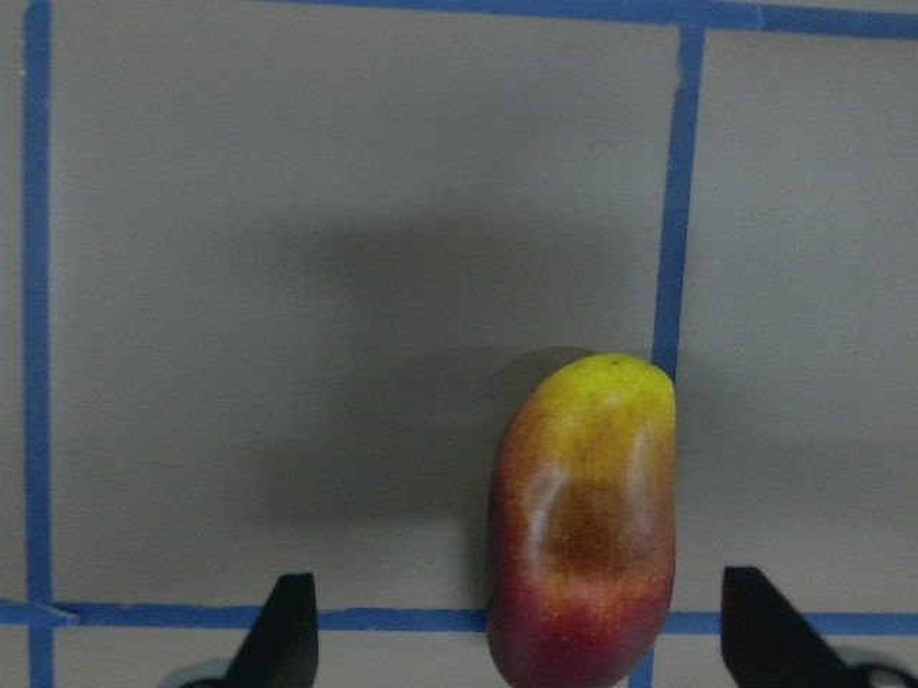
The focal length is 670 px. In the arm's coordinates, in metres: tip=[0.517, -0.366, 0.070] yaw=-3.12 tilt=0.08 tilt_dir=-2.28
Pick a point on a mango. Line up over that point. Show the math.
Mango: at (581, 509)
Where the gripper would land: (489, 496)
Offset right in the picture ≈ 0.029 m
Offset up in the picture ≈ -0.001 m
Picture right, in the arm's axes = (cos(yaw), sin(yaw)) = (cos(-3.12), sin(-3.12)) = (-1.000, -0.022)
Picture up, in the arm's axes = (-sin(yaw), cos(yaw)) = (0.022, -1.000)
Move = offset right · picture right + offset up · picture up = 0.029 · (-1.000, -0.022) + (-0.001) · (0.022, -1.000) = (-0.029, 0.000) m
Target = tip + move = (0.517, -0.366) + (-0.029, 0.000) = (0.488, -0.366) m
Length of the move = √((-0.029)² + 0.000²) = 0.029 m
Already lined up (within 0.02 m)? 0.029 ≥ 0.02, so no
